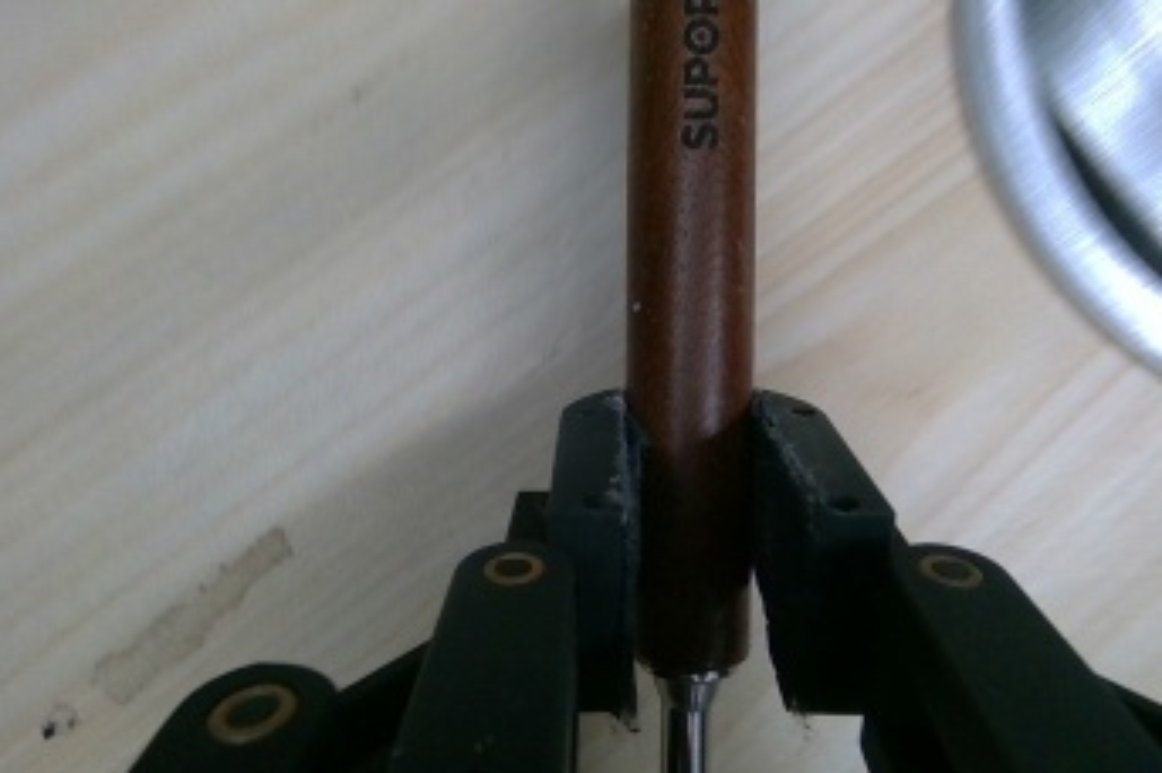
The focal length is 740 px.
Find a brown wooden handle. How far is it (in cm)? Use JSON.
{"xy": [696, 35], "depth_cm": 8.9}
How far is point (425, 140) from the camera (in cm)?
13.1
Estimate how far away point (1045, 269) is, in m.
0.13
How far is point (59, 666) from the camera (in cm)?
12.3
